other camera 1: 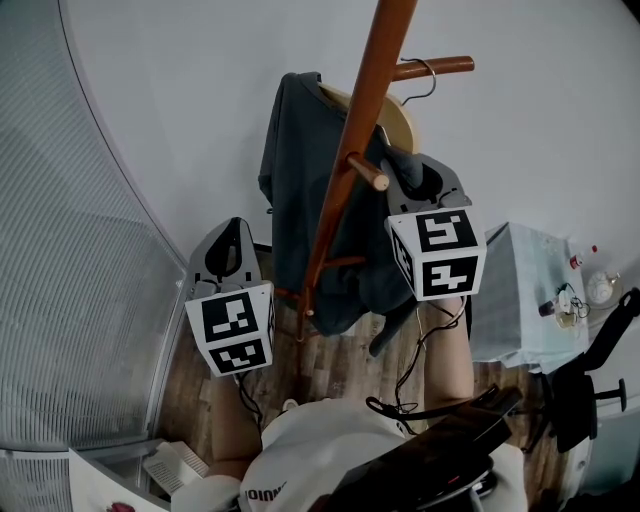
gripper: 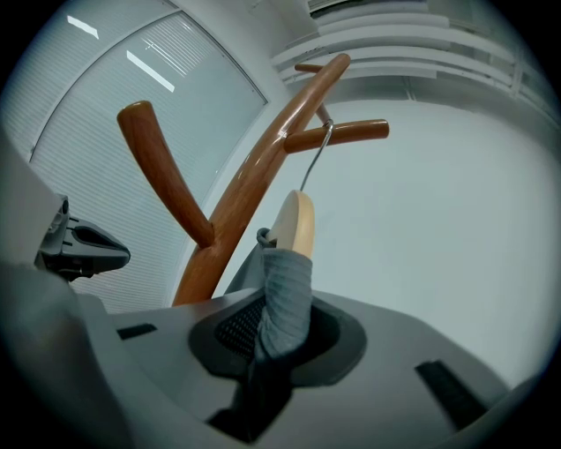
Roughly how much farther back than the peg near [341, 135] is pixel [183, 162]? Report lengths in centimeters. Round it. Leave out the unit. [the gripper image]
49
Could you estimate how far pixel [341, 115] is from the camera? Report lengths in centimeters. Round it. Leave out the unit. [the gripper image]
71
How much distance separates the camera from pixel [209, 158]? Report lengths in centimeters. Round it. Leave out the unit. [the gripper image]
68
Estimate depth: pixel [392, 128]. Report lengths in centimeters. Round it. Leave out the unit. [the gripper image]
49
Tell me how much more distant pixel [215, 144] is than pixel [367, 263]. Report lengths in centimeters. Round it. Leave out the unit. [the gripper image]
26
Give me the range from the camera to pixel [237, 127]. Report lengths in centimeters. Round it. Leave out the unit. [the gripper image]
73
